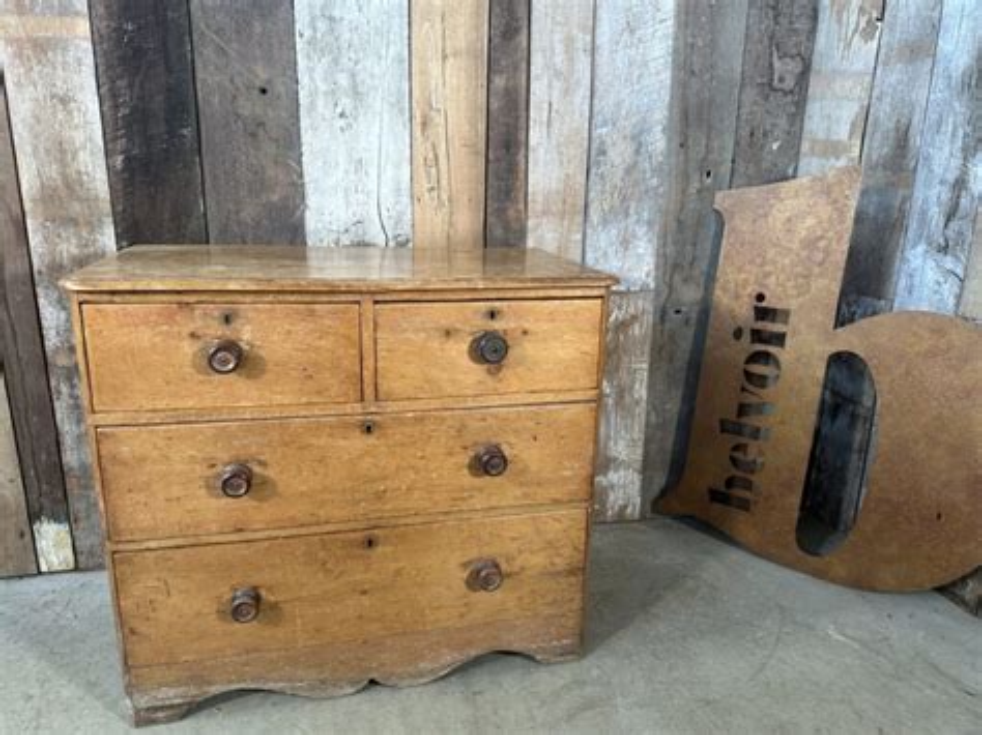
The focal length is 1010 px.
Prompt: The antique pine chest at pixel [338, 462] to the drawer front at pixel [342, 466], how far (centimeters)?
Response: 1.2 cm.

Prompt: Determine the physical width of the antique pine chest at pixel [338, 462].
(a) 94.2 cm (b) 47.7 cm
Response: a

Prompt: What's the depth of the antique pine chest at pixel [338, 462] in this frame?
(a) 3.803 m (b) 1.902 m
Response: b

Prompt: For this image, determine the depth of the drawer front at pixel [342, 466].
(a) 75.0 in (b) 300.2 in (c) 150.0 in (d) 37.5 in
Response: a

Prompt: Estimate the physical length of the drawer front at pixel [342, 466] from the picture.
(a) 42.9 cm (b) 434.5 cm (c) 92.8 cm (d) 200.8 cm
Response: c

